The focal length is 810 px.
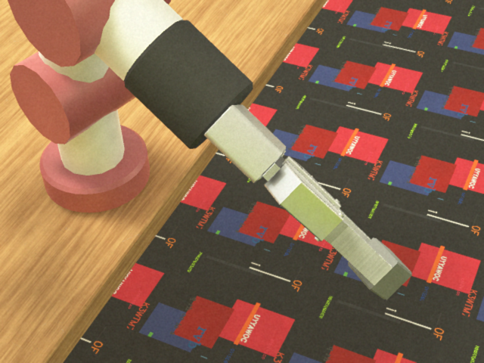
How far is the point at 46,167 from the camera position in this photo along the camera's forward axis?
86.0 centimetres

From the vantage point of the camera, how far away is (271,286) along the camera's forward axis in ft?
5.723

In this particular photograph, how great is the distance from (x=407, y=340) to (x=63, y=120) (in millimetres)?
1070

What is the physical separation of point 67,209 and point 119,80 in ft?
0.517

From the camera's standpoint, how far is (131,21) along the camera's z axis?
602mm

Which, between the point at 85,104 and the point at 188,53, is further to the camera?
the point at 85,104

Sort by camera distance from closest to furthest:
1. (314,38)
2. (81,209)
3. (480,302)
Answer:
1. (81,209)
2. (480,302)
3. (314,38)

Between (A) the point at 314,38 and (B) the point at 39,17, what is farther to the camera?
(A) the point at 314,38

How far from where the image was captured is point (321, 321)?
5.492 feet

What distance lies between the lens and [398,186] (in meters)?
1.953

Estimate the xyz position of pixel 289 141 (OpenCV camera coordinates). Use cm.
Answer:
(12.1, -10.2, 208.5)

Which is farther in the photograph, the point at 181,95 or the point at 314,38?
the point at 314,38

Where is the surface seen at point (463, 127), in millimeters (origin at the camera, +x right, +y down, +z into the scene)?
(572, -139, 2102)

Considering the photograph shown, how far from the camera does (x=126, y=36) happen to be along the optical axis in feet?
1.979

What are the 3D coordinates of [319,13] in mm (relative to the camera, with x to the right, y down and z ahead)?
(239, -517, 2514)

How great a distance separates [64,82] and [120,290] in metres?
1.056

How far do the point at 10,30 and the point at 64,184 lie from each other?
0.373 meters

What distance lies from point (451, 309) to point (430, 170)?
1.387 ft

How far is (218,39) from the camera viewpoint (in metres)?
1.084

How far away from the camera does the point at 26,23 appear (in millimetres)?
634

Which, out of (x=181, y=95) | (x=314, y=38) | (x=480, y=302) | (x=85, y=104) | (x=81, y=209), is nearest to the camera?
(x=181, y=95)

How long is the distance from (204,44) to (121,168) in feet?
0.900

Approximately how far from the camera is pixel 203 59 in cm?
60.6
